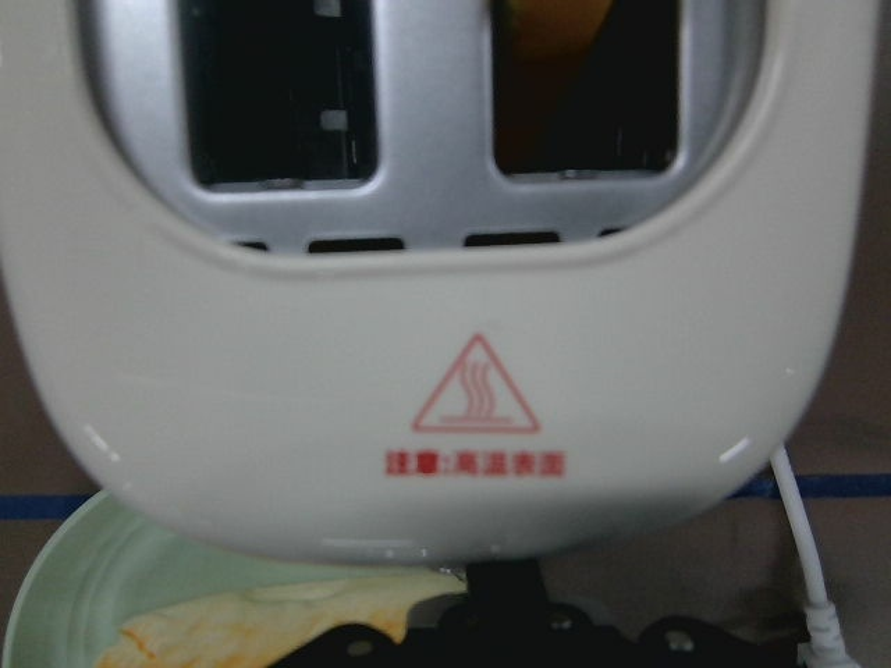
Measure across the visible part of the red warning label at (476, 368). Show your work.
Real size ≈ 1.4 cm
Endpoints: (476, 334), (476, 432)
Size in the image = 432 - 334 = 98 px
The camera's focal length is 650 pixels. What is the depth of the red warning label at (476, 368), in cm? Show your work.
Distance = focal length · real size / size in the image = 650 · 1.4 / 98 = 9.3 cm
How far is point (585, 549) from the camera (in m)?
0.099
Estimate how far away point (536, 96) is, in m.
0.095
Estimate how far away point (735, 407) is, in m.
0.093
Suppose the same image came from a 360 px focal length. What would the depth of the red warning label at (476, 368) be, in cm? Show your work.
Distance = focal length · real size / size in the image = 360 · 1.4 / 98 = 5.1 cm
